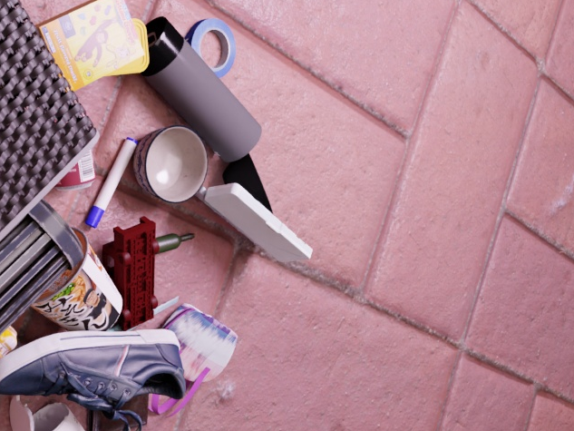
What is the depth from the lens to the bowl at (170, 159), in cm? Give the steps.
Edges: (172, 125), (172, 203)
Real size across the line of sight: about 11.7 cm
Size in pixels = 203 - 125 = 78 px
Focal length: about 830 px
Depth = focal length * real size / size in pixels = 830 * 11.7 / 78 = 124.5 cm
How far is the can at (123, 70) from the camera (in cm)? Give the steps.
Edges: (44, 39), (147, 33)
Real size across the line of sight: about 14.1 cm
Size in pixels = sqrt((147 - 44)^2 + (39 - 33)^2) = 103 px
Depth = focal length * real size / size in pixels = 830 * 14.1 / 103 = 113.6 cm
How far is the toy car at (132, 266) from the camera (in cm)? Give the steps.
Edges: (128, 227), (130, 328)
Real size across the line of sight: about 14.7 cm
Size in pixels = sqrt((130 - 128)^2 + (328 - 227)^2) = 101 px
Depth = focal length * real size / size in pixels = 830 * 14.7 / 101 = 120.8 cm
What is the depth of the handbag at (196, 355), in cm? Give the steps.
Edges: (211, 315), (156, 413)
Real size across the line of sight: about 17.4 cm
Size in pixels = sqrt((211 - 156)^2 + (413 - 315)^2) = 112 px
Depth = focal length * real size / size in pixels = 830 * 17.4 / 112 = 128.9 cm
